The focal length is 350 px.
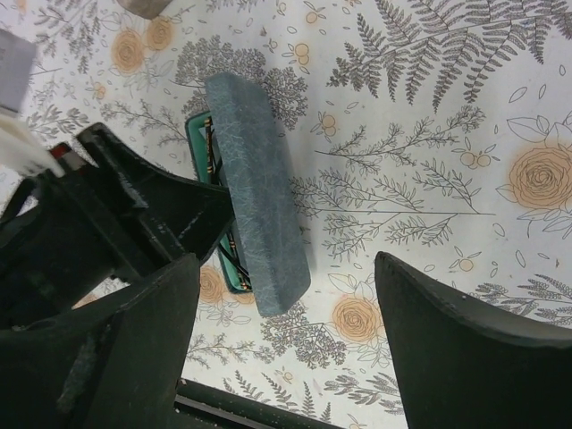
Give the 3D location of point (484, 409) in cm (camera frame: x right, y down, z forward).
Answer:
(3.8, 3.7, 6.8)

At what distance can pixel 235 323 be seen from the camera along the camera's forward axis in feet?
1.117

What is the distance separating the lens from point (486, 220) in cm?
24.7

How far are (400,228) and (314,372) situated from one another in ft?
0.507

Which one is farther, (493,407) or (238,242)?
(238,242)

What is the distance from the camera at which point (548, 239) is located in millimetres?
235

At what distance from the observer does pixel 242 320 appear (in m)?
0.337

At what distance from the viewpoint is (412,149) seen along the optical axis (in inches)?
10.12

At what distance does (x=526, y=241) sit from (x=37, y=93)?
0.495m

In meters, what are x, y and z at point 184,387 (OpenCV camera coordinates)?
(-0.116, 0.186, 0.382)

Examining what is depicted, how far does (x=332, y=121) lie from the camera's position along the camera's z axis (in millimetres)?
275

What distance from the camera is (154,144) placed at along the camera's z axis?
0.341 m

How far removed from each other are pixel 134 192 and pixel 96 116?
228 millimetres

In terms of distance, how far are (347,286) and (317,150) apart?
0.115m

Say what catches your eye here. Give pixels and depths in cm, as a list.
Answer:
- raised lid (255, 188): 21.9 cm

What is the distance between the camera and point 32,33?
0.375m

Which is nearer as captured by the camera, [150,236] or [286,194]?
[150,236]

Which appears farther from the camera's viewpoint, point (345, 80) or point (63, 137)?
point (63, 137)
